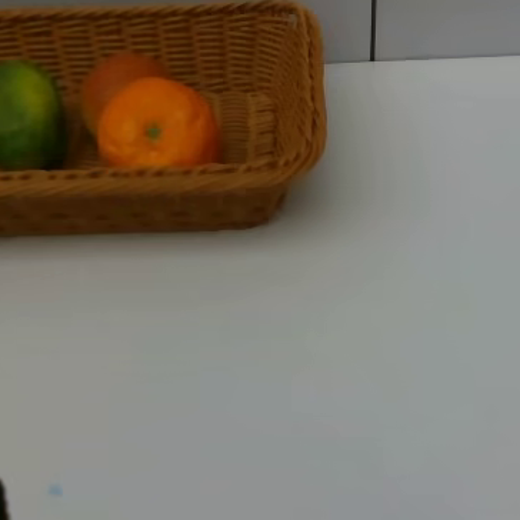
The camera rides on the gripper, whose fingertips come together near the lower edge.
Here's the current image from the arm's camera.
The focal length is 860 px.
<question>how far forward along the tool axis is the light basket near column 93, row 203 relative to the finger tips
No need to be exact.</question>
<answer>40 cm.</answer>
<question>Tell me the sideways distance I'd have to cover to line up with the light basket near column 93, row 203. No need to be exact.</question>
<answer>Left 12 cm.</answer>
